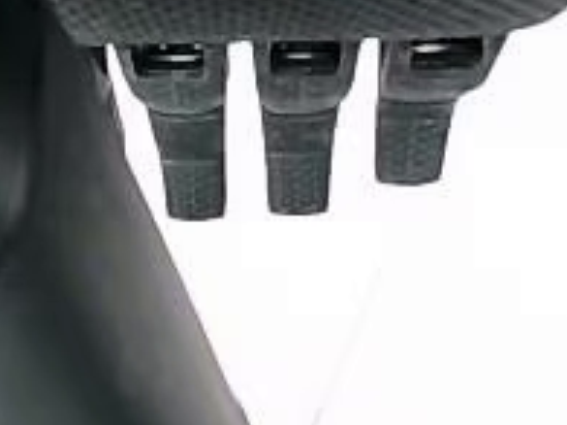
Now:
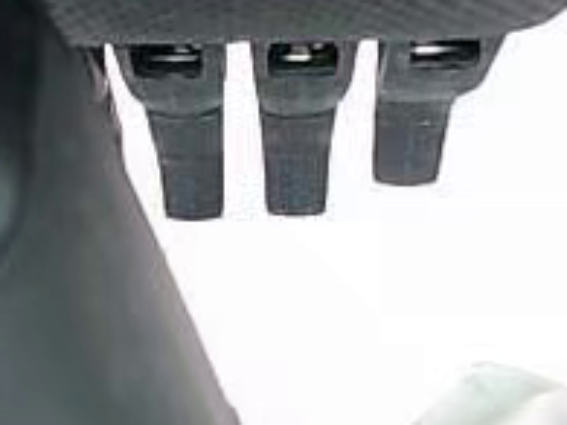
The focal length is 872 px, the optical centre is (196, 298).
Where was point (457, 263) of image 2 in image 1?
out of view
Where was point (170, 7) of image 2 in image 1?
on the gripper
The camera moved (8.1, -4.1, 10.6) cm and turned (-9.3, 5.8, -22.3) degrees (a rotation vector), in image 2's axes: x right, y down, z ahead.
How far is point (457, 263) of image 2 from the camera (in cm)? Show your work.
Match in image 1: out of view, so can't triangulate
Estimated depth ≈ 48.8 cm
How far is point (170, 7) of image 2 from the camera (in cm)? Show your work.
Match in image 1: it moves with the camera, so can't triangulate
Estimated depth ≈ 8.1 cm
